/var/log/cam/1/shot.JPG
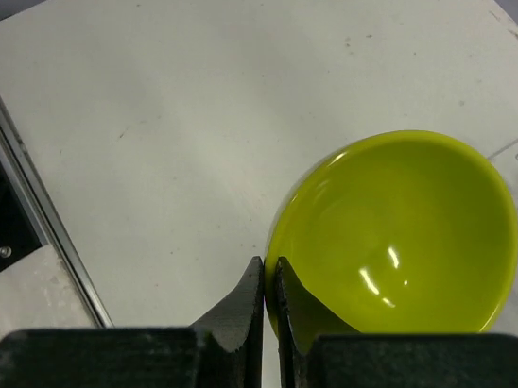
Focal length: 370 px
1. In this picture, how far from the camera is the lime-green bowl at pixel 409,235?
~7.0 inches
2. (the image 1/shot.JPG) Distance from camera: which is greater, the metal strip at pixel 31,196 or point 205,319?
The metal strip at pixel 31,196
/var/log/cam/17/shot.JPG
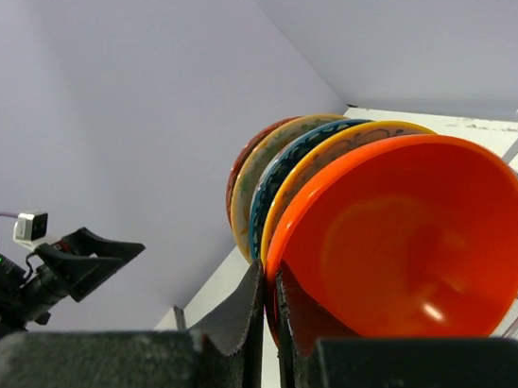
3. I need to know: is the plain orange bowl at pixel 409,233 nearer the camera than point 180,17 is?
Yes
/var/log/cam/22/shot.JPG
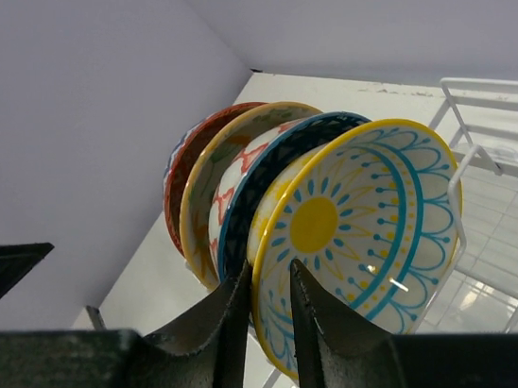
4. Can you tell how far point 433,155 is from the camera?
~6.5 inches
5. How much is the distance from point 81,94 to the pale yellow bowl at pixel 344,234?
~30.2 inches
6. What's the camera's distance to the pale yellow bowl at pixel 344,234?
~8.0 inches
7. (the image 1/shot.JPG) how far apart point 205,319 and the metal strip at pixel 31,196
~19.0 inches
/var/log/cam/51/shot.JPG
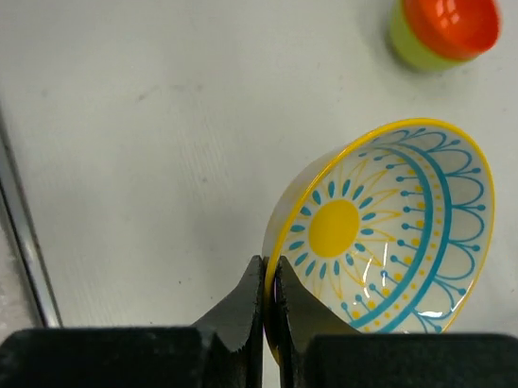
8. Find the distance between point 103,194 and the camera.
~12.9 inches
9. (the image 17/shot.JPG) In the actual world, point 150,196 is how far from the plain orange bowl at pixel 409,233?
~33.1 inches
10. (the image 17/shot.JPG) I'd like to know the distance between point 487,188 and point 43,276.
~24.3 inches
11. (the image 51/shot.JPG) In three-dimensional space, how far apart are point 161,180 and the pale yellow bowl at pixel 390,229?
~8.5 inches
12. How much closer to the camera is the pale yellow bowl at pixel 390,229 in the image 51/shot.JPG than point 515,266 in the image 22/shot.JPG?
6.3 inches
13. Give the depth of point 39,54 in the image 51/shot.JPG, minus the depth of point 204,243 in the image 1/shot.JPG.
-4.5 inches
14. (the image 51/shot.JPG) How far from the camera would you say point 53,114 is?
~13.1 inches
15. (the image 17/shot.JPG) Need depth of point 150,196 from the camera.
~37.0 inches
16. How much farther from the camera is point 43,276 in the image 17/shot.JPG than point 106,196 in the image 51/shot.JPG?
9.8 inches
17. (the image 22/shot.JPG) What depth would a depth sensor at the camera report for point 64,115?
~31.3 inches
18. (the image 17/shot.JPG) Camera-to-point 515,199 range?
~5.5 inches
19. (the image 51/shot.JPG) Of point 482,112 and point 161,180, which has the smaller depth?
Point 161,180
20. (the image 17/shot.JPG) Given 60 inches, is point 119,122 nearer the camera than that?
Yes
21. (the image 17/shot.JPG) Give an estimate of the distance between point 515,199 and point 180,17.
~34.5 inches
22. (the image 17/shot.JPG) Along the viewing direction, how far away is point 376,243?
~6.9 inches
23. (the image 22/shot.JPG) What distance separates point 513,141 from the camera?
~16.7 inches
